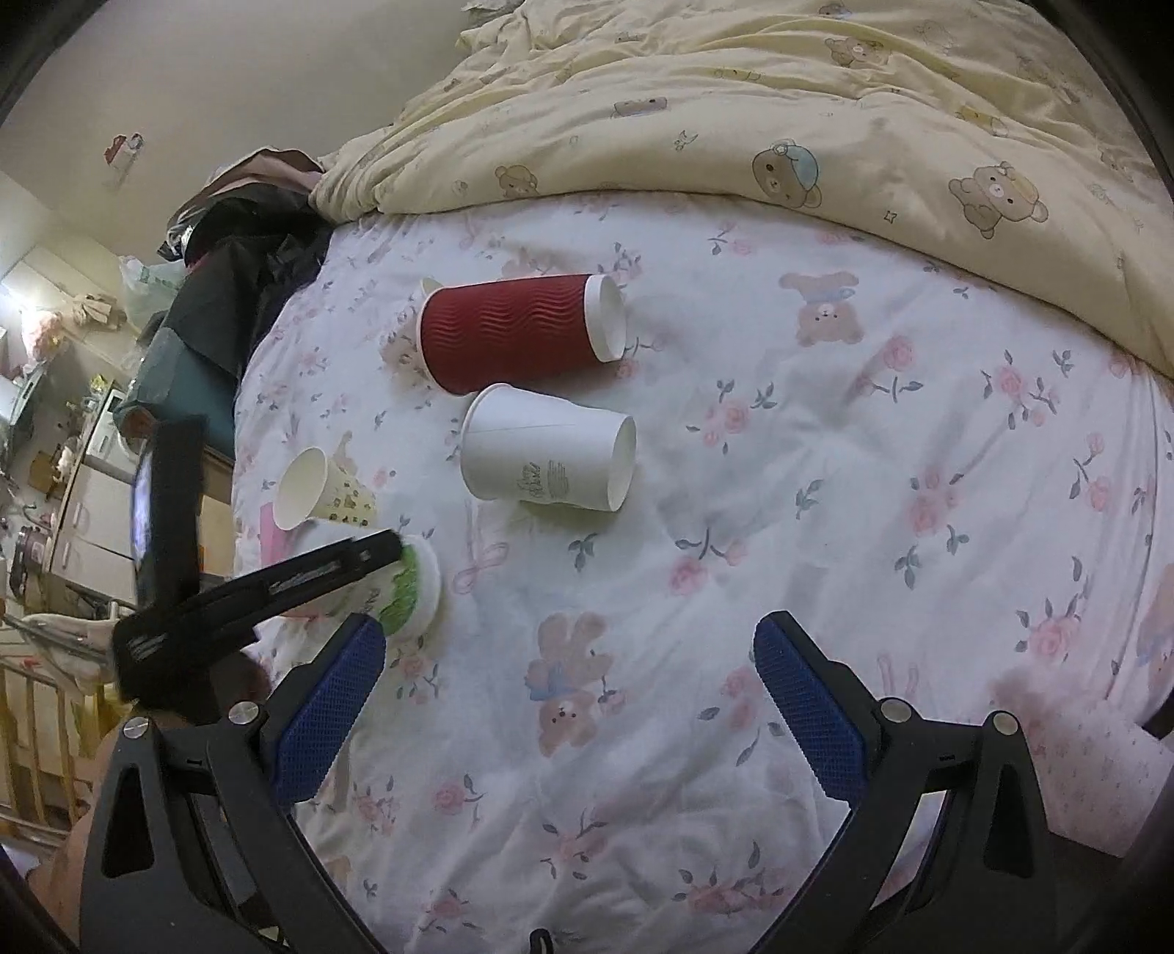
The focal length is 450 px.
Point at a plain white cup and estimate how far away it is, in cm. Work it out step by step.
Position in the image: (540, 448)
Edge pixels: (542, 502), (553, 397)
Size in pixels = √((553 - 542)² + (502 - 397)²) = 106 px
Physical size ≈ 5.6 cm
Distance from the camera = focal length × physical size / size in pixels = 450 × 5.6 / 106 = 23.8 cm
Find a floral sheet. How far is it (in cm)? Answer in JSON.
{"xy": [882, 445], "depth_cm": 18.6}
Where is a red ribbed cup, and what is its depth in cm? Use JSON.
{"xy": [523, 329], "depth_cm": 27.3}
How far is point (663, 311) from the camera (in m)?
0.281
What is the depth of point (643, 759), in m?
0.184
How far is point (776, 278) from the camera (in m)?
0.246
